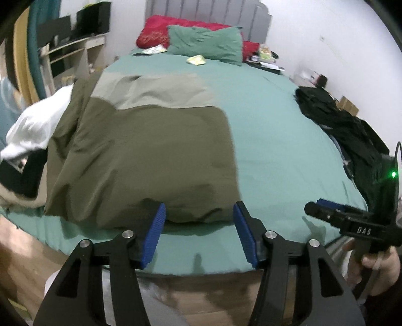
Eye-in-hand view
Prompt: Camera-wise, the point at (290, 180) or the green bed sheet near (276, 150), which is closer?
Response: point at (290, 180)

Prompt: The point at (270, 261) vs the green pillow near (206, 42), which is nearer the lens?
Response: point at (270, 261)

Prompt: From where this photo was taken, how far away is the point at (218, 253), in centimetres?
Response: 19.0

Prompt: The green bed sheet near (276, 150) from the green pillow near (206, 42), distance, in centimetres?
Response: 104.1

Prompt: Tell me which of the point at (151, 53) and the point at (302, 204) sits nearer to the lens.
Response: point at (302, 204)

Prompt: The point at (252, 67) closer than the point at (156, 263)?
Response: No.

Prompt: Judging from the image, how far is the point at (270, 261) from the point at (218, 253), in centimetres?
Response: 15.9

